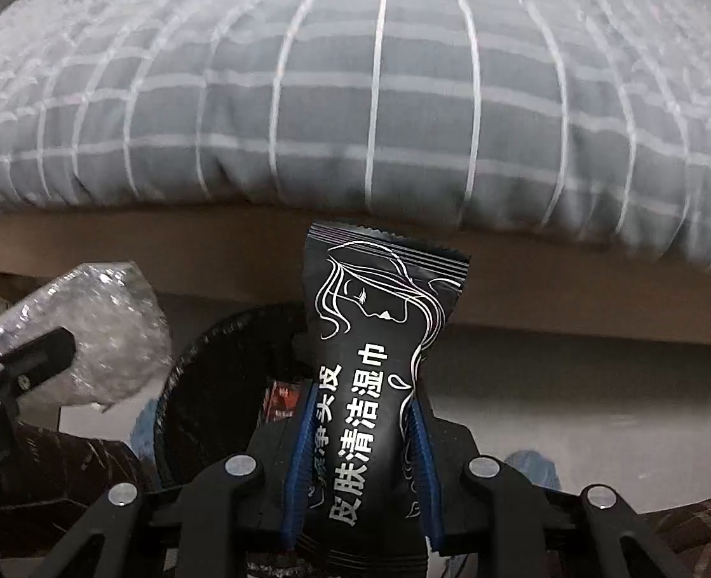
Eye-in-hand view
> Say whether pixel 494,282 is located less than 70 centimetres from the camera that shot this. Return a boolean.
True
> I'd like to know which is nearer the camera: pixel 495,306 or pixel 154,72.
pixel 154,72
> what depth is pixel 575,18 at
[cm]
20.4
